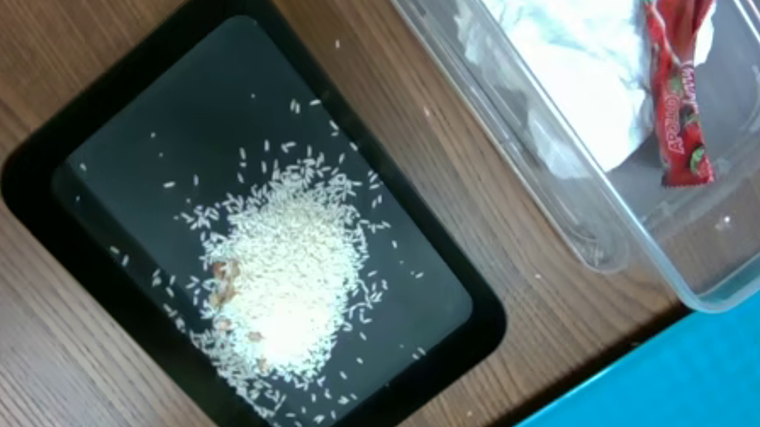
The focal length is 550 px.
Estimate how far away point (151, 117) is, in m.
0.342
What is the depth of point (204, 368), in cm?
37.7
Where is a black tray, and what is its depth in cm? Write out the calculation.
Pixel: (189, 102)
Endpoints: (110, 70), (406, 415)
Apparent size = sqrt((406 - 110)**2 + (415 - 70)**2) = 455 px
Physical size ~ 29.5 cm
Distance from the camera = focal length * physical size / apparent size = 550 * 29.5 / 455 = 35.7 cm
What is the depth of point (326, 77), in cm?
34.4
